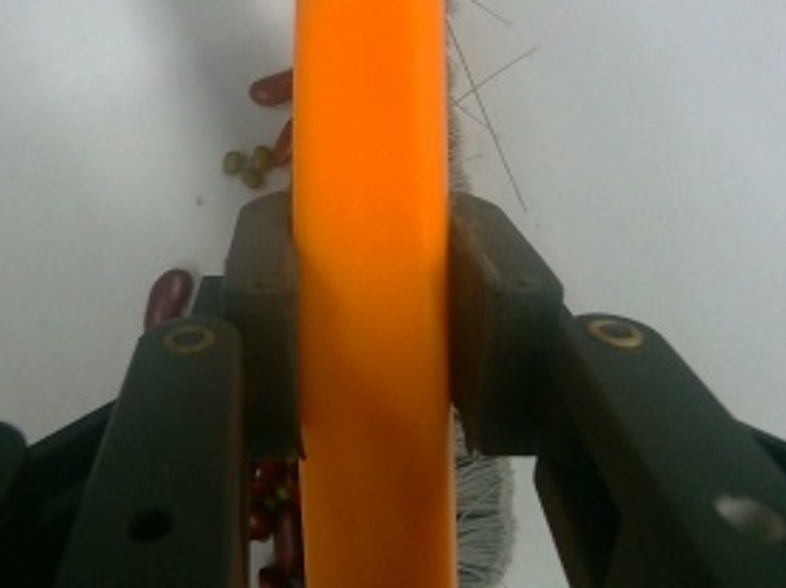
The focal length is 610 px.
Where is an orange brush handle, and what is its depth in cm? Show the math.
Location: (367, 150)
Endpoints: (300, 252), (444, 249)
Apparent size = sqrt((444 - 300)^2 + (252 - 249)^2) = 144 px
Physical size ≈ 1.8 cm
Distance = focal length * physical size / apparent size = 610 * 1.8 / 144 = 7.6 cm
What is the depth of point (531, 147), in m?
0.15
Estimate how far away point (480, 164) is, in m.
0.15
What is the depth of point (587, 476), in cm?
6.8
